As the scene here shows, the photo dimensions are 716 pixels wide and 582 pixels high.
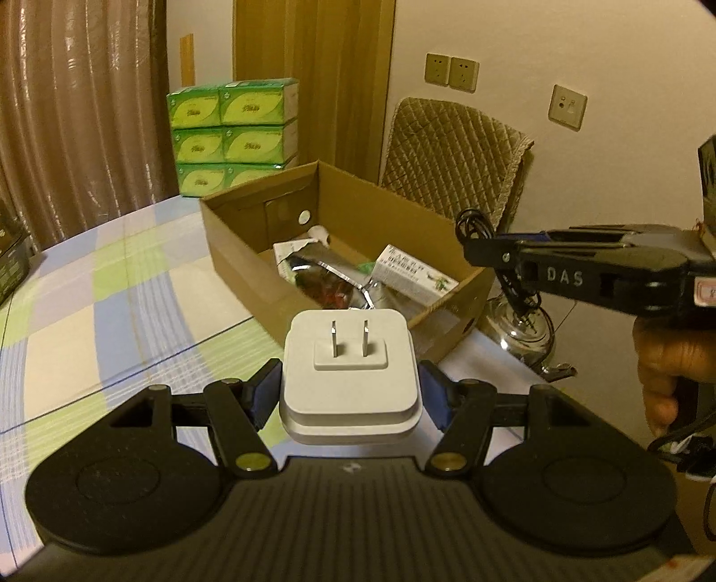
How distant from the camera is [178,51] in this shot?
0.856 m

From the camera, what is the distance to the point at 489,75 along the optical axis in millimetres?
671

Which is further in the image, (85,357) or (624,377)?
(624,377)

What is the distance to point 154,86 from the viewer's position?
3.489 ft

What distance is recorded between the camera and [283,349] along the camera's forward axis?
0.396 meters

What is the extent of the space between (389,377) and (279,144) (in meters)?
0.577

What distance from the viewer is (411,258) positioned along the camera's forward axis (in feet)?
1.361

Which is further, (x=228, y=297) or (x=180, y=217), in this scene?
(x=180, y=217)

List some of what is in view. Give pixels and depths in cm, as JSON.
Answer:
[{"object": "table", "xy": [112, 305], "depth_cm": 42.3}, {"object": "white printed carton", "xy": [416, 276], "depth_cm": 39.8}, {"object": "silver foil pouch", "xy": [327, 278], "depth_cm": 35.3}, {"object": "white charger plug", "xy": [351, 372], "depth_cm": 13.2}, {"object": "cardboard box", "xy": [242, 264], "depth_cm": 36.8}]

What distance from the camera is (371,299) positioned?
333mm

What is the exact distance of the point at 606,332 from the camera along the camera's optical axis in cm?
68.6

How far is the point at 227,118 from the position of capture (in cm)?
56.4

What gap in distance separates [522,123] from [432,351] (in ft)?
2.165

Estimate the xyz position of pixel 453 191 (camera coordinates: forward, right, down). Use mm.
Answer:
(836, 266, -252)

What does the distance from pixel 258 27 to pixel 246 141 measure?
0.308 m

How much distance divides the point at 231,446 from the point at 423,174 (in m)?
0.925

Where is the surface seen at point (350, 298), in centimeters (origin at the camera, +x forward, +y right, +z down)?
(34.9, -0.2, 1.2)

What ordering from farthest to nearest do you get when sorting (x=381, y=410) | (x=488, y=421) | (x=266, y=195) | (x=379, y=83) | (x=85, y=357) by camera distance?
(x=379, y=83) > (x=266, y=195) > (x=85, y=357) > (x=381, y=410) > (x=488, y=421)
